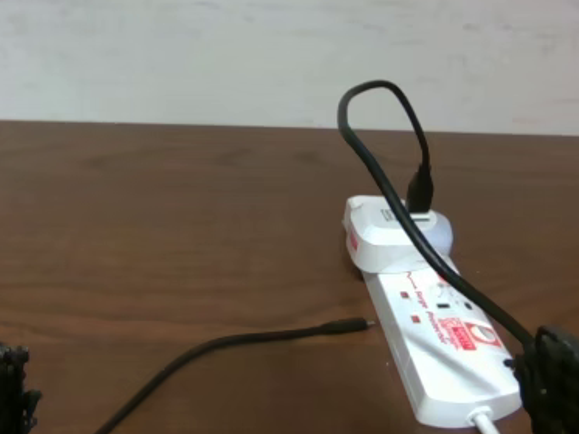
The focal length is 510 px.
Say the depth of the spot at (547,103). -> 24.9 inches
Say the depth of the spot at (58,270). -> 14.3 inches
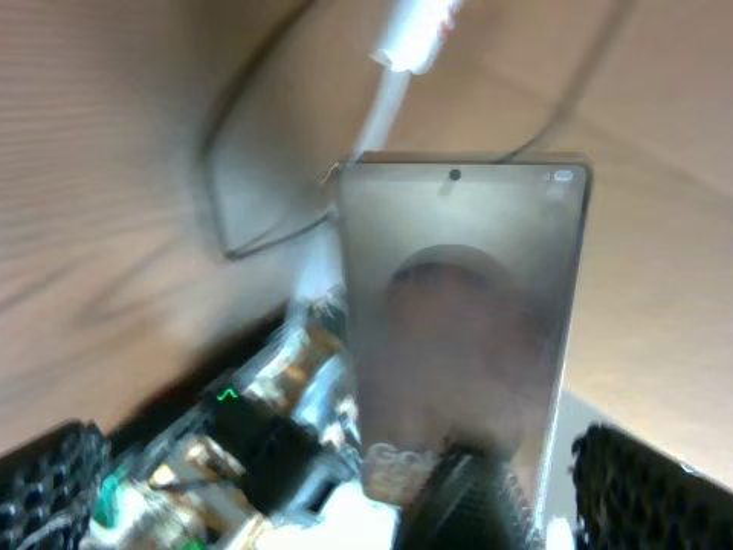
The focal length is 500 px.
Say the depth of the spot at (228,365). -> 21.3 inches
Say the depth of the spot at (668,52). -> 27.2 inches
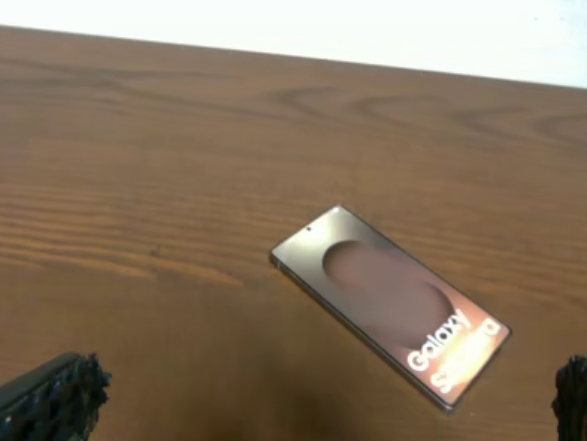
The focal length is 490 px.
Say the depth of the spot at (151,229). -> 14.7 inches
Say the depth of the spot at (565,160). -> 18.4 inches
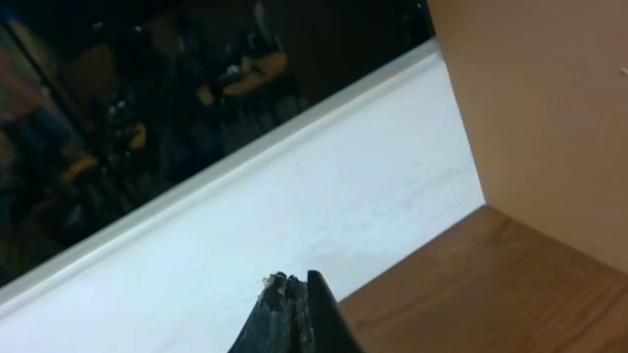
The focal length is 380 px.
Say the depth of the spot at (618,114). -> 18.5 inches
Say the depth of the spot at (193,99). -> 61.0 inches
